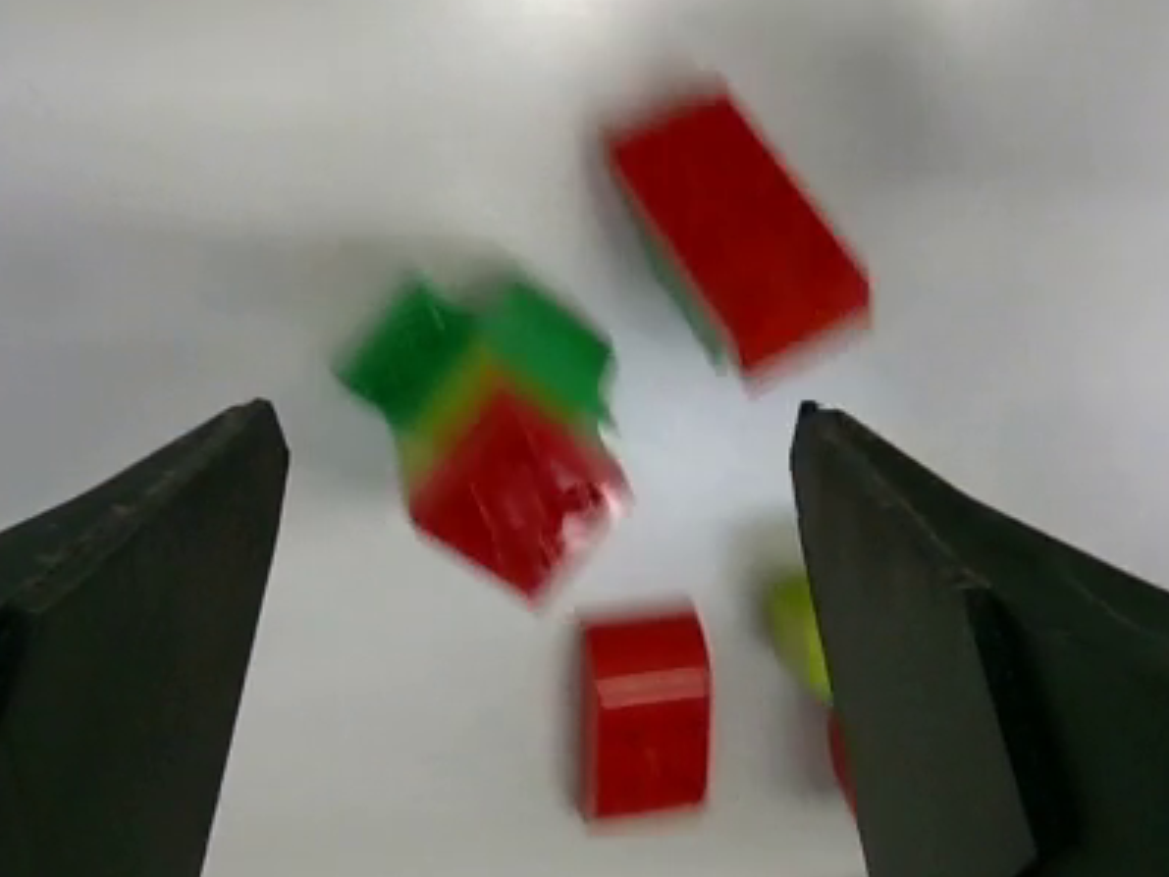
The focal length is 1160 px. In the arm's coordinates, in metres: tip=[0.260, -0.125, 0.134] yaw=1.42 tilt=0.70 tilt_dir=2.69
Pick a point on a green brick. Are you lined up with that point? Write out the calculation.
Green brick: pixel (419, 339)
Spot straight below the gripper: (420, 255)
Offset right in the picture ~ -0.001 m
Offset up in the picture ~ -0.017 m
Picture right, in the arm's axes = (cos(yaw), sin(yaw)) = (cos(1.42), sin(1.42)) = (0.150, 0.989)
Picture up, in the arm's axes = (-sin(yaw), cos(yaw)) = (-0.989, 0.150)
Move = offset right * picture right + offset up * picture up = -0.001 * (0.150, 0.989) + (-0.017) * (-0.989, 0.150) = (0.017, -0.004) m
New position = tip + move = (0.260, -0.125) + (0.017, -0.004) = (0.277, -0.129) m
Length of the move = sqrt(0.017**2 + (-0.004)**2) = 0.017 m
Lined up (within 0.02 m)? 0.017 < 0.02, so yes
